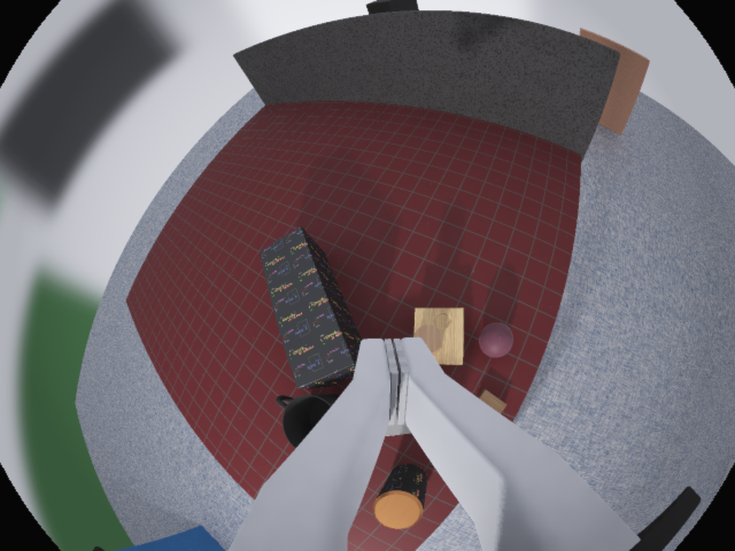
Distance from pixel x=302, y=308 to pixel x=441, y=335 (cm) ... 20.7
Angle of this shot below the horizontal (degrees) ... 63
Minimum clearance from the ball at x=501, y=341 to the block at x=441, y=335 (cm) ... 2.7
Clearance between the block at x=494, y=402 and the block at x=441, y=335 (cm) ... 5.9
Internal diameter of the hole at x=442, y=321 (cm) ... 2.6
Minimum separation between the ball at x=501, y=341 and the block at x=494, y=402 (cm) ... 5.3
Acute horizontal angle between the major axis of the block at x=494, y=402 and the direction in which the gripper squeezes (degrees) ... 42
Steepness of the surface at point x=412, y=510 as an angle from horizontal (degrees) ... 2
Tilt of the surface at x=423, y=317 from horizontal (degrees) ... 0
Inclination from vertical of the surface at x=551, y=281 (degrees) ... 90
